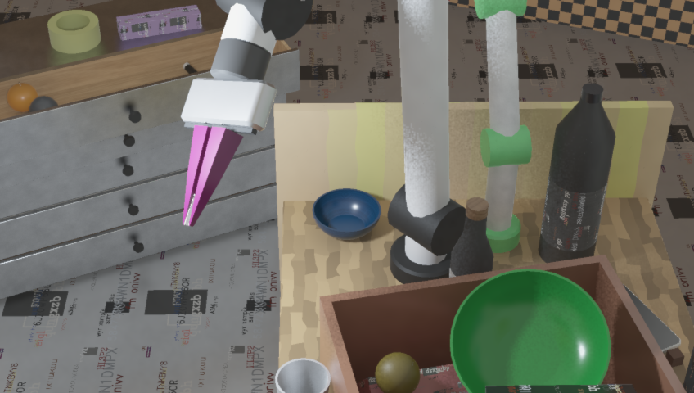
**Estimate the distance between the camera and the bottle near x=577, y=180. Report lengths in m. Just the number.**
1.74

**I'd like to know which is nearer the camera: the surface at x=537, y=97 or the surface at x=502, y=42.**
surface at x=502, y=42

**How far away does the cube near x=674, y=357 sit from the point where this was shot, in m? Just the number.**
1.68

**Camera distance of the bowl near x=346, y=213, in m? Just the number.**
1.94

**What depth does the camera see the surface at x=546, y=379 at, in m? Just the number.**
1.50

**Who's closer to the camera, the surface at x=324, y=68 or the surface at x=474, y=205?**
surface at x=474, y=205

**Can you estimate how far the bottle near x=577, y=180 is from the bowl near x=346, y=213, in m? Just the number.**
0.40

